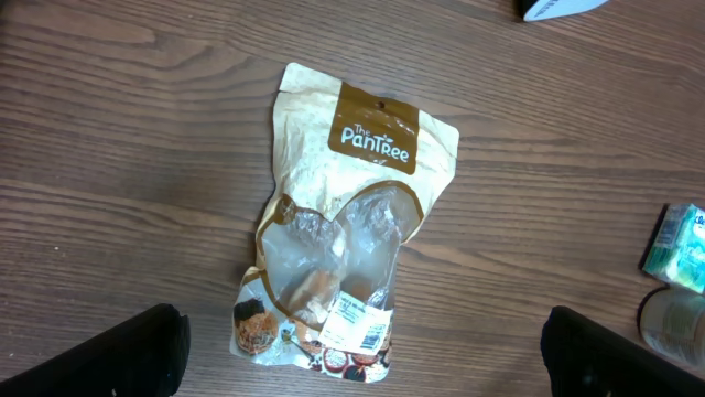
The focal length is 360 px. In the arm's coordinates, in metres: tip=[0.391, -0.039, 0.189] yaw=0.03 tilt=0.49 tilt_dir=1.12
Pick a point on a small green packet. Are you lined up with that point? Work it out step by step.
Small green packet: at (674, 264)
Spot straight below the gripper: (296, 238)
Offset right in the image ≈ 0.359 m
Offset up in the image ≈ -0.034 m
Image right, in the arm's axes = (cos(yaw), sin(yaw)) = (cos(0.03), sin(0.03)) = (1.000, 0.030)
Image up, in the arm's axes = (-sin(yaw), cos(yaw)) = (-0.030, 1.000)
Move = offset right * image right + offset up * image up = 0.359 * (1.000, 0.030) + (-0.034) * (-0.030, 1.000) = (0.360, -0.023) m
New position = tip + move = (0.391, -0.039) + (0.360, -0.023) = (0.751, -0.062) m
Distance to move = sqrt(0.360^2 + (-0.023)^2) = 0.361 m
Lined up (within 0.02 m)? 0.361 >= 0.02, so no
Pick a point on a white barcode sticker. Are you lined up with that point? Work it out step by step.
White barcode sticker: at (356, 325)
Spot straight below the gripper: (296, 238)
Offset right in the image ≈ 0.043 m
Offset up in the image ≈ -0.065 m
Image right, in the arm's axes = (cos(yaw), sin(yaw)) = (cos(0.03), sin(0.03)) = (1.000, 0.030)
Image up, in the arm's axes = (-sin(yaw), cos(yaw)) = (-0.030, 1.000)
Move = offset right * image right + offset up * image up = 0.043 * (1.000, 0.030) + (-0.065) * (-0.030, 1.000) = (0.045, -0.064) m
New position = tip + move = (0.391, -0.039) + (0.045, -0.064) = (0.436, -0.103) m
Distance to move = sqrt(0.045^2 + (-0.064)^2) = 0.078 m
Lined up (within 0.02 m)? 0.078 >= 0.02, so no
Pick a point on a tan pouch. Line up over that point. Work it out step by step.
Tan pouch: at (366, 152)
Spot straight below the gripper: (296, 238)
Offset right in the image ≈ 0.050 m
Offset up in the image ≈ 0.063 m
Image right, in the arm's axes = (cos(yaw), sin(yaw)) = (cos(0.03), sin(0.03)) = (1.000, 0.030)
Image up, in the arm's axes = (-sin(yaw), cos(yaw)) = (-0.030, 1.000)
Move = offset right * image right + offset up * image up = 0.050 * (1.000, 0.030) + 0.063 * (-0.030, 1.000) = (0.048, 0.065) m
New position = tip + move = (0.391, -0.039) + (0.048, 0.065) = (0.439, 0.026) m
Distance to move = sqrt(0.048^2 + 0.065^2) = 0.081 m
Already lined up (within 0.02 m)? 0.081 >= 0.02, so no
